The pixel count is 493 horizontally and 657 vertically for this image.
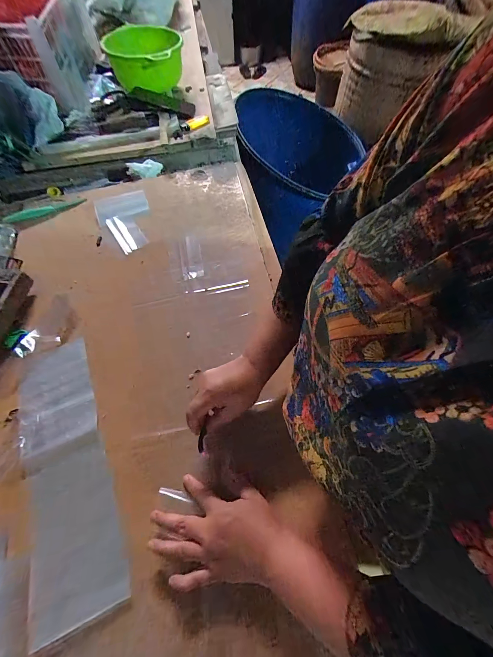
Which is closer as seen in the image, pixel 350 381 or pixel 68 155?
pixel 350 381

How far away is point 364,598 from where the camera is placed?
239mm

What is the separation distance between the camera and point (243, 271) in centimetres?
54.0

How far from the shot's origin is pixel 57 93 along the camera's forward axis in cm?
71.5

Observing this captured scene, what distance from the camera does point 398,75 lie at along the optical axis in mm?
1346

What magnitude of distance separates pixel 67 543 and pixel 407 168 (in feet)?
1.71

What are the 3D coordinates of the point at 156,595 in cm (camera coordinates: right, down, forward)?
(-10.3, 30.5, 32.3)

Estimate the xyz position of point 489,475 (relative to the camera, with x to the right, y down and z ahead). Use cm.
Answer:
(11.0, 6.6, 12.8)

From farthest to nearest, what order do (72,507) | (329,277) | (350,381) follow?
1. (72,507)
2. (329,277)
3. (350,381)

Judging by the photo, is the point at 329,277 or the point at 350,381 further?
the point at 329,277

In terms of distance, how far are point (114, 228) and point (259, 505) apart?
22.90 inches

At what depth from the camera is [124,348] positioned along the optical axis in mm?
484

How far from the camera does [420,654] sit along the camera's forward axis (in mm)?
196

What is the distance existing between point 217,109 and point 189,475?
89.0 centimetres

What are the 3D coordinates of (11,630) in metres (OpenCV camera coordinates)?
(-0.260, 0.335, 0.314)

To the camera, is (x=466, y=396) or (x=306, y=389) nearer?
(x=466, y=396)

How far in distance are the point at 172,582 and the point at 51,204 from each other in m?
0.75

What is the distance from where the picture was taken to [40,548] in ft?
1.14

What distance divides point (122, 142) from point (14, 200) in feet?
1.05

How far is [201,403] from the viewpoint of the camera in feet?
1.10

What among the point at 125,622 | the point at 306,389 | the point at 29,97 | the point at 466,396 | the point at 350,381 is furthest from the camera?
the point at 29,97

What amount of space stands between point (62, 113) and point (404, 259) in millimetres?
953

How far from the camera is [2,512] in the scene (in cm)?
37.4
